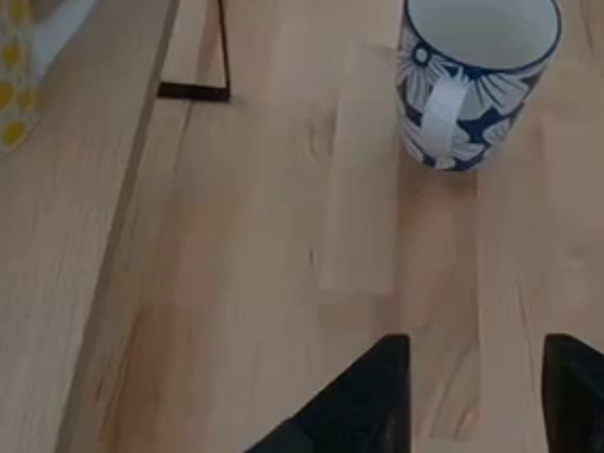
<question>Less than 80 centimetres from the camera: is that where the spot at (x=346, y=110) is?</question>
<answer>yep</answer>
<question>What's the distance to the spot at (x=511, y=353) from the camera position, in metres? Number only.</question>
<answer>0.377</answer>
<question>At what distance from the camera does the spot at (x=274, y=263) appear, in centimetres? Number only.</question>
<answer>40.4</answer>
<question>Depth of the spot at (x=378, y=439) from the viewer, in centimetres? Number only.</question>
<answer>7.1</answer>
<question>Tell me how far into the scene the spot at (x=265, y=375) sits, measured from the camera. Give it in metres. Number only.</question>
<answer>0.372</answer>
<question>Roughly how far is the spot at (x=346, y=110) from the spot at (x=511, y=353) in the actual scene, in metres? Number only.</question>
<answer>0.192</answer>
